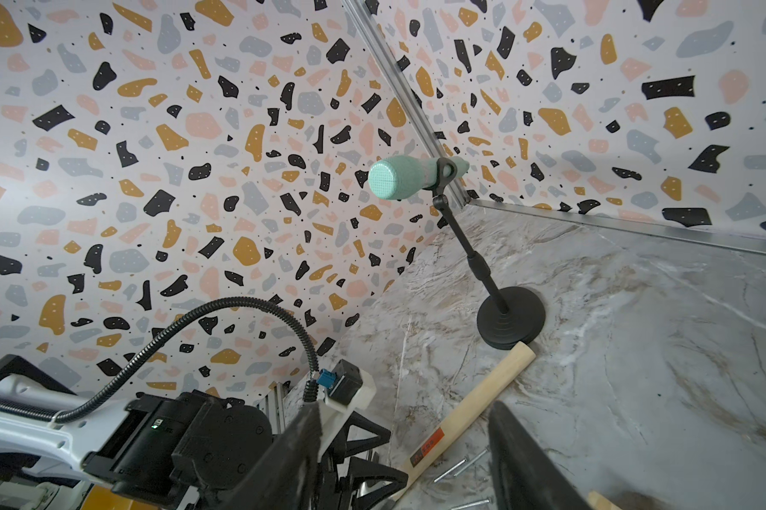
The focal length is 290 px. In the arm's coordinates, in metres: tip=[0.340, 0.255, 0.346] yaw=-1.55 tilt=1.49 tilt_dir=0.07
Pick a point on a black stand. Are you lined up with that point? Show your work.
Black stand: at (511, 315)
Going straight down, the gripper lands: below the image
Gap right in the image ≈ 0.022 m
Gap up in the image ≈ 0.309 m
Image right, in the arm's axes = (cos(yaw), sin(yaw)) = (cos(-1.55), sin(-1.55)) = (0.021, -1.000)
Image up, in the arm's axes = (-sin(yaw), cos(yaw)) = (1.000, 0.021)
Move = gap right · image right + gap up · image up = 0.022 · (0.021, -1.000) + 0.309 · (1.000, 0.021) = (0.309, -0.016) m
Goal = tip + move = (0.340, 0.255) + (0.309, -0.016) = (0.649, 0.239) m
Length of the move = √(0.309² + (-0.016)²) = 0.309 m
Lined up (within 0.02 m)? 0.309 ≥ 0.02, so no
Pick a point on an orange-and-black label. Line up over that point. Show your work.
Orange-and-black label: at (437, 435)
Going straight down, the gripper lands: below the image
Gap right in the image ≈ -0.137 m
Gap up in the image ≈ 0.173 m
Image right, in the arm's axes = (cos(yaw), sin(yaw)) = (cos(-1.55), sin(-1.55)) = (0.021, -1.000)
Image up, in the arm's axes = (-sin(yaw), cos(yaw)) = (1.000, 0.021)
Move = gap right · image right + gap up · image up = -0.137 · (0.021, -1.000) + 0.173 · (1.000, 0.021) = (0.170, 0.141) m
Goal = tip + move = (0.340, 0.255) + (0.170, 0.141) = (0.510, 0.396) m
Length of the move = √(0.170² + 0.141²) = 0.221 m
Lined up before the move (within 0.02 m)? 0.221 ≥ 0.02, so no
